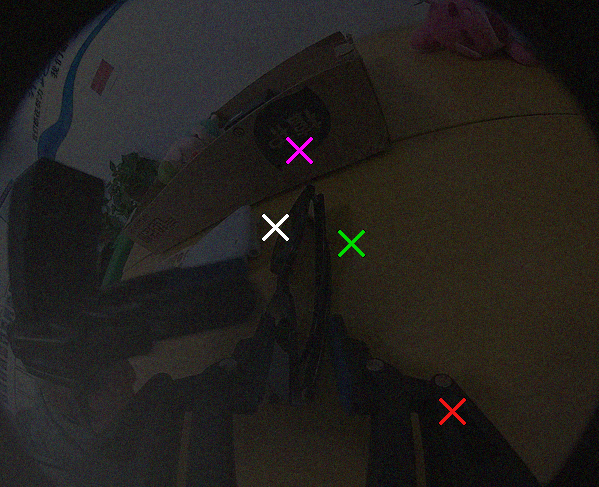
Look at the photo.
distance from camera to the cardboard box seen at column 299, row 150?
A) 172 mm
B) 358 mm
A)
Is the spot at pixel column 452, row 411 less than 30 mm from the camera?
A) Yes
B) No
B)
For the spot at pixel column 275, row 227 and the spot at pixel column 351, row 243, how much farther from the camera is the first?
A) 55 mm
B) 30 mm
A)
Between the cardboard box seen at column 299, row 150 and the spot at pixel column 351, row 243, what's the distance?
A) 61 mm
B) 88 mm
B)
